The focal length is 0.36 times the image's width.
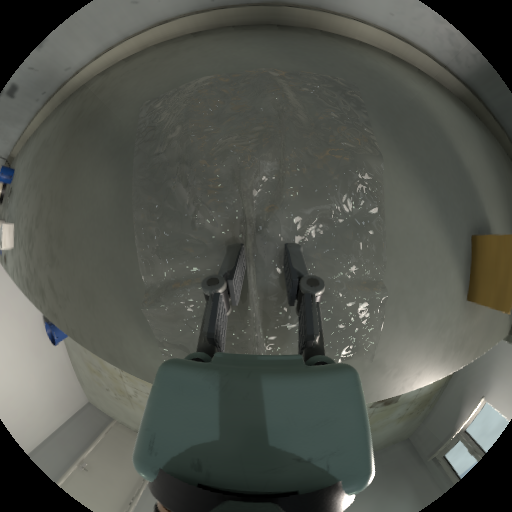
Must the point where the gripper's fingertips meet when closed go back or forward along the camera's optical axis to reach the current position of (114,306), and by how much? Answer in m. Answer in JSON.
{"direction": "forward", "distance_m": 0.035}

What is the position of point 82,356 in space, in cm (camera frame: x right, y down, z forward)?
(-201.5, 116.7, 119.5)

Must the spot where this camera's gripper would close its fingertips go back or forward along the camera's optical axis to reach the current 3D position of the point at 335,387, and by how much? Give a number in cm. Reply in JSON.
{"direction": "back", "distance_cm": 9.5}

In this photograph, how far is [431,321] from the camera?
0.478 feet

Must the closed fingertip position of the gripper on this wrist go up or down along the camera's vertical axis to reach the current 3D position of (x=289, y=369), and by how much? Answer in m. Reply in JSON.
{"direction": "down", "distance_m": 0.028}

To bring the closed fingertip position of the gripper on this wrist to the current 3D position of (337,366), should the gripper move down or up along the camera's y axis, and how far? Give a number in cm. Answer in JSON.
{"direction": "down", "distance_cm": 2.8}

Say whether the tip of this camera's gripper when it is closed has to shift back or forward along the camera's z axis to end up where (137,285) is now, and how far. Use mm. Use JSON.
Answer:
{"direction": "forward", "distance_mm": 30}

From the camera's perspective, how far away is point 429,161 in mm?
134

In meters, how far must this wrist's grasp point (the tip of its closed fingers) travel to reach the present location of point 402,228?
0.149

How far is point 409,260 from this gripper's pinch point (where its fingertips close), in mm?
156

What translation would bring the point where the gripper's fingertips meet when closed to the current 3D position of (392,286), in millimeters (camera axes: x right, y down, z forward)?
(133, 23, 12)

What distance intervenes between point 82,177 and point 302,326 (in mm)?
332

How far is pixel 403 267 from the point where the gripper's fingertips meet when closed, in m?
0.147

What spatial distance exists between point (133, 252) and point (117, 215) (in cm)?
5.1

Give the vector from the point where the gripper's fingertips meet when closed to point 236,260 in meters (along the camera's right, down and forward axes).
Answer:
(-0.019, -0.005, -0.013)

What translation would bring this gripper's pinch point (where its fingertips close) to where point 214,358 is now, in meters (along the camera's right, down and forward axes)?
(-0.021, 0.028, -0.080)

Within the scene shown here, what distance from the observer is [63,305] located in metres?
0.184

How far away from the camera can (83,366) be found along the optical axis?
1211mm

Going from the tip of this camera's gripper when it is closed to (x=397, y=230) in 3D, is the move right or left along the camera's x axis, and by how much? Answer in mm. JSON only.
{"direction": "right", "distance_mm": 137}

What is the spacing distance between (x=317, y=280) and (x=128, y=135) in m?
0.268
